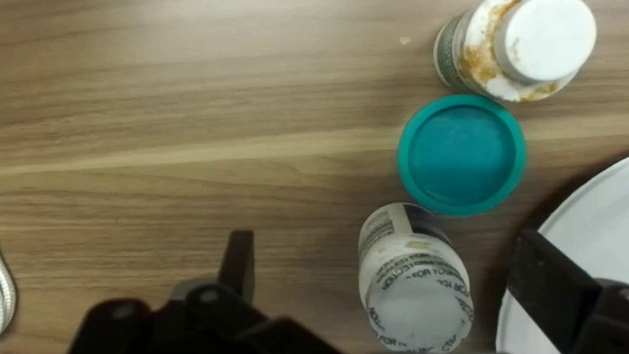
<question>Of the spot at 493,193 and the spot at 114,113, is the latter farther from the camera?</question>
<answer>yes</answer>
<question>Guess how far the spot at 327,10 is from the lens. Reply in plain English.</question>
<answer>About 24.7 centimetres from the camera.</answer>
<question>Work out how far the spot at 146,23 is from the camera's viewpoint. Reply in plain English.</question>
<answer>25.6 centimetres from the camera.</answer>
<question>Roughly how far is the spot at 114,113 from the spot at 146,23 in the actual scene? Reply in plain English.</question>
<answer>Looks like 5.3 centimetres.</answer>
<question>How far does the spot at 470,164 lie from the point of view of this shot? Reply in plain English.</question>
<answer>Around 20.5 centimetres.</answer>
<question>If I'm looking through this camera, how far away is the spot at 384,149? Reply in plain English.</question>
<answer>Roughly 25.8 centimetres from the viewpoint.</answer>
